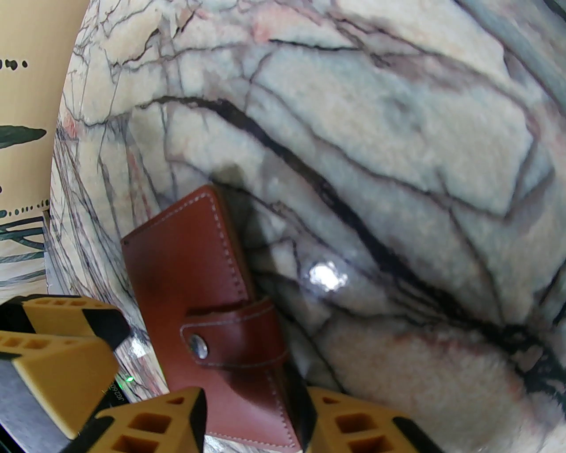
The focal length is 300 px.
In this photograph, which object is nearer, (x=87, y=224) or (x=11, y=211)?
(x=87, y=224)

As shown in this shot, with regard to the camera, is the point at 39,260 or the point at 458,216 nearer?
the point at 458,216

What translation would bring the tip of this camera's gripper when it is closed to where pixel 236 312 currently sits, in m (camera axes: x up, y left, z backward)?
(0.024, 0.008, 0.005)

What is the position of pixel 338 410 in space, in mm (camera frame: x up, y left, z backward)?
(-49, -22, -66)

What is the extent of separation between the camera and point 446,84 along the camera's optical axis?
0.172ft

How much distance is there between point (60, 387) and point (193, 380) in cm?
5.7

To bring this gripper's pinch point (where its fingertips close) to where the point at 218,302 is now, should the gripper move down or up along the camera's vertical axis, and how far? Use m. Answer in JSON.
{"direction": "up", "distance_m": 0.025}

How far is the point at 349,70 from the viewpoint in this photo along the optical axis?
2.69 inches

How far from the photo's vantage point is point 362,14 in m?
0.06

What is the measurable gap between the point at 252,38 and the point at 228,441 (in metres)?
0.19

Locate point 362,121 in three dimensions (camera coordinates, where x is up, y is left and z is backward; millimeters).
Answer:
(28, -28, -69)

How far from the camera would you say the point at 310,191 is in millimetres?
83

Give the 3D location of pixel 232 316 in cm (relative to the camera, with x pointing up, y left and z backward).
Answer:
(-2.6, 0.7, -8.6)

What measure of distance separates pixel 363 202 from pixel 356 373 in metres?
0.05

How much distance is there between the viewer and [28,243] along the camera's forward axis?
0.40m

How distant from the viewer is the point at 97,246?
0.20 meters

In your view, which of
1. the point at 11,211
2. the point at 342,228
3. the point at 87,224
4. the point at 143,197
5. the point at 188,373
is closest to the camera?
the point at 342,228

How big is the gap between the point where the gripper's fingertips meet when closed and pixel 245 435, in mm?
36

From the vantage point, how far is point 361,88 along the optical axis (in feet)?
0.22

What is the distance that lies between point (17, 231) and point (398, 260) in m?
0.53

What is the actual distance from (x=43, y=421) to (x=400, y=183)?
13.5 centimetres

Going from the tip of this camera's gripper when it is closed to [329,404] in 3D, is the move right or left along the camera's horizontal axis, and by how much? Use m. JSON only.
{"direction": "right", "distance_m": 0.018}

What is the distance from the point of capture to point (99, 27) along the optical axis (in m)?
0.18

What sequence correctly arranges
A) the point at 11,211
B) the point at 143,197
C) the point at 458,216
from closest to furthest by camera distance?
the point at 458,216 < the point at 143,197 < the point at 11,211

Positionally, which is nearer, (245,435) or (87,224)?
(245,435)

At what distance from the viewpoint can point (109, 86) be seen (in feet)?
0.54

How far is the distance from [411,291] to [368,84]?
0.178ft
